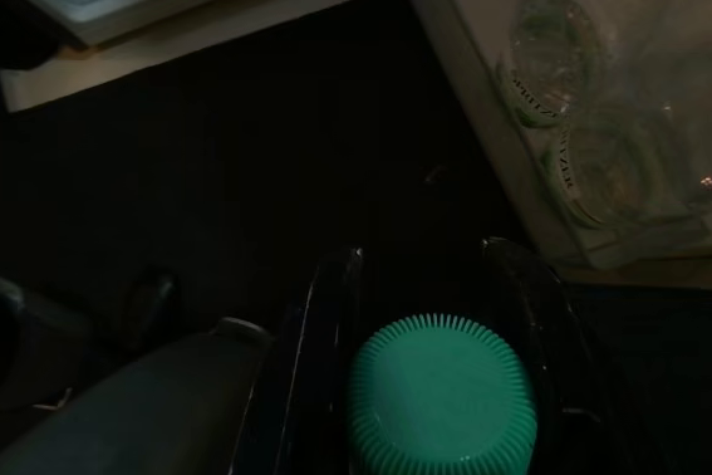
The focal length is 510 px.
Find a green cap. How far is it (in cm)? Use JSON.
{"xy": [442, 397], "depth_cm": 6.8}
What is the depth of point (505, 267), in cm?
9.0
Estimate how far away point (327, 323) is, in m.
0.079
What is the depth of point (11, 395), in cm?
42.8
